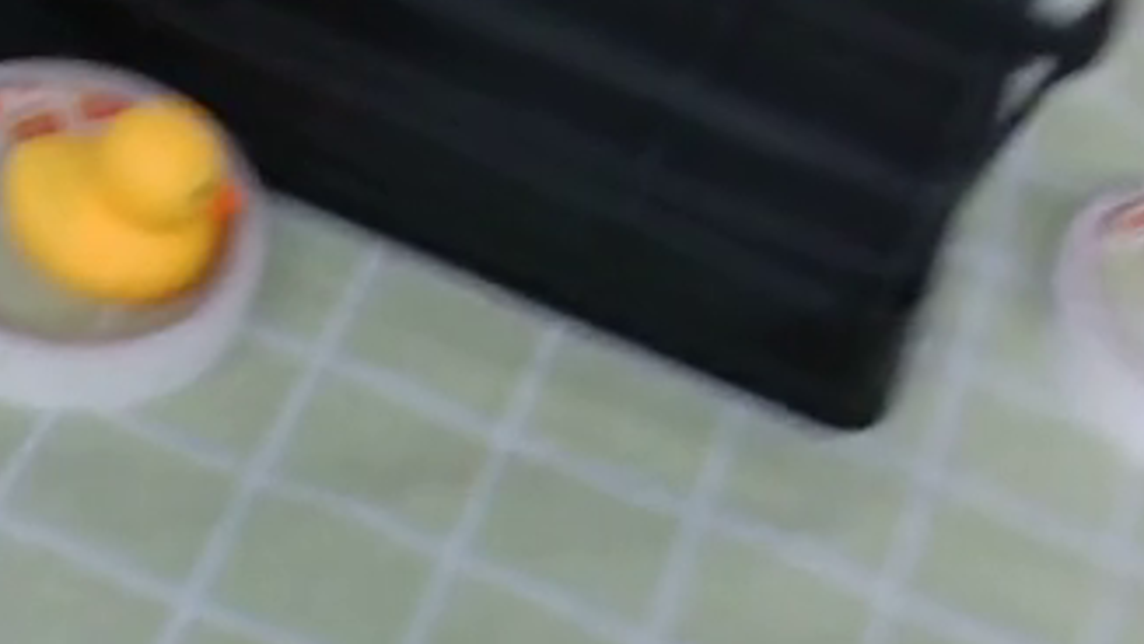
how far away is the yellow toy duck at (120,211) from the camera in this shot
Answer in cm.
Answer:
48.8 centimeters
how far away is the rack at (641,19) from the camera in this shot
Answer in cm.
Answer:
56.4 centimeters
Test: the yellow toy duck at (120,211) width greater than 7 centimeters?
Answer:
no
Please estimate how far the yellow toy duck at (120,211) lies from the rack at (641,19). Answer in cm.
Answer:
16.5 centimeters
